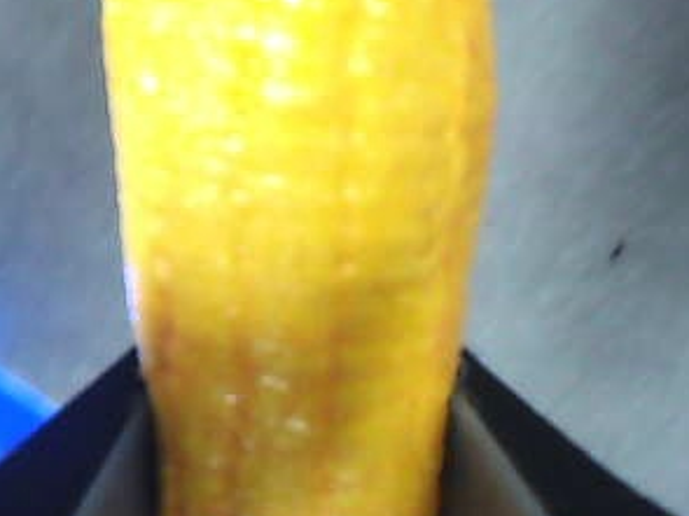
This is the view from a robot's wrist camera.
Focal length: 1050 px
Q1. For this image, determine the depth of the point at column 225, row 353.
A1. Approx. 10.2 cm

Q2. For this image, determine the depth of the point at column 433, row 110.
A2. Approx. 9.5 cm

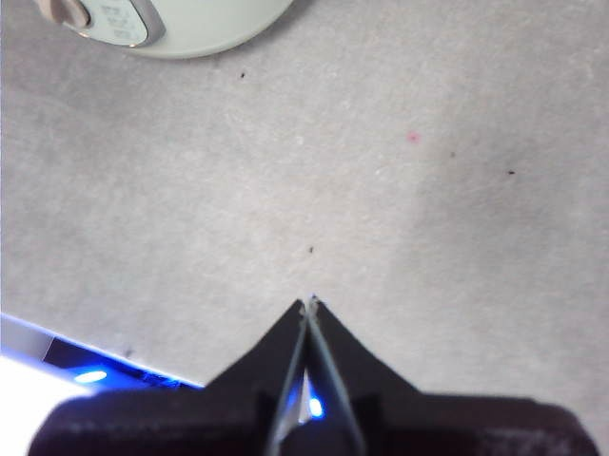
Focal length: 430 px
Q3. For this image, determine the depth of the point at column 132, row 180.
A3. Approx. 36.2 cm

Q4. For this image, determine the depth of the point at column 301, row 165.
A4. Approx. 37.0 cm

